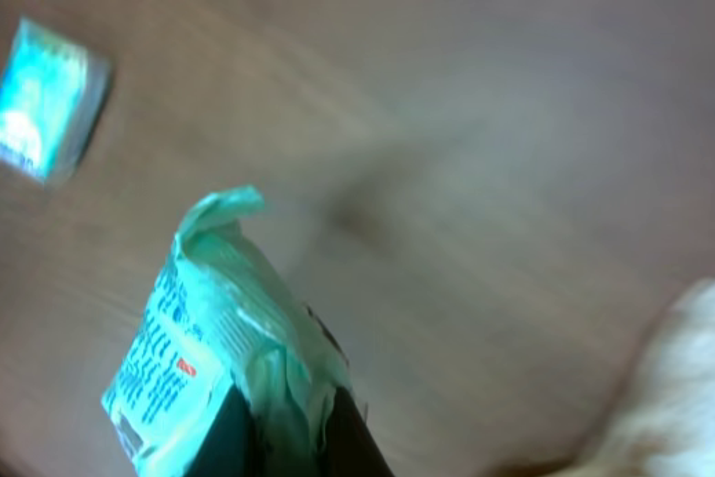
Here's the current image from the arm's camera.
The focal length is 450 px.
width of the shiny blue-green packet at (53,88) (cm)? 6.0 centimetres.
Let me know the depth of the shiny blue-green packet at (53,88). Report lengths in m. 0.271 metres.
